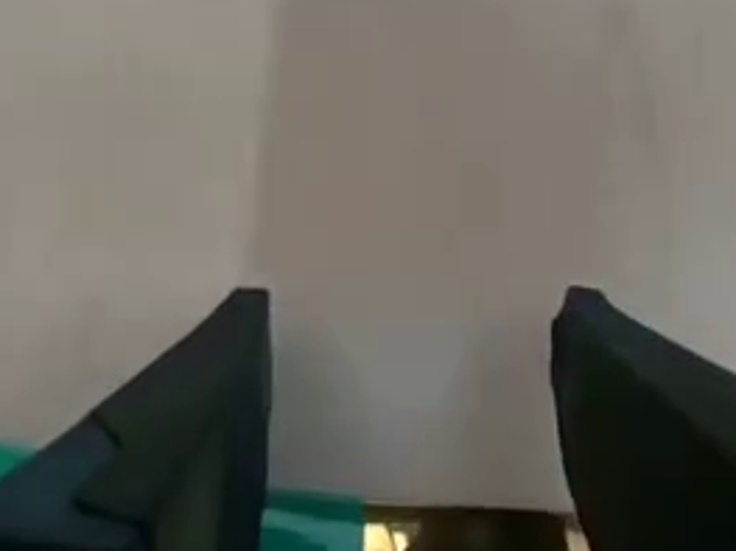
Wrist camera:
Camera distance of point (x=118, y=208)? 3.9 inches
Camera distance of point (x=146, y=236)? 3.9 inches
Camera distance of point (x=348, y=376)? 3.9 inches
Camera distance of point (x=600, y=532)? 3.7 inches
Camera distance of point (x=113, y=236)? 3.8 inches
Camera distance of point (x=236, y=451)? 3.4 inches
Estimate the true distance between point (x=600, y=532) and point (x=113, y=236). 2.3 inches
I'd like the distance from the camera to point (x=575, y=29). 4.7 inches
